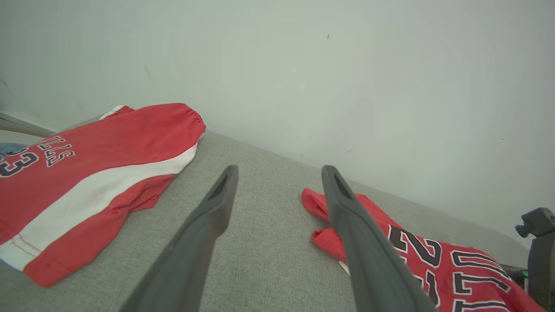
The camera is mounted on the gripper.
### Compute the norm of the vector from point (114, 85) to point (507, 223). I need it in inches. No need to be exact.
50 in

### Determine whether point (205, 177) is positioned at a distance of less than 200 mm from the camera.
no

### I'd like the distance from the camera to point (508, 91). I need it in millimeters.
482 mm

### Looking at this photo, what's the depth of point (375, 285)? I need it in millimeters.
54 mm

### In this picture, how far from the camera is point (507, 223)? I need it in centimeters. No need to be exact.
66 cm

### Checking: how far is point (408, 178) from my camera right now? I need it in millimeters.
613 mm

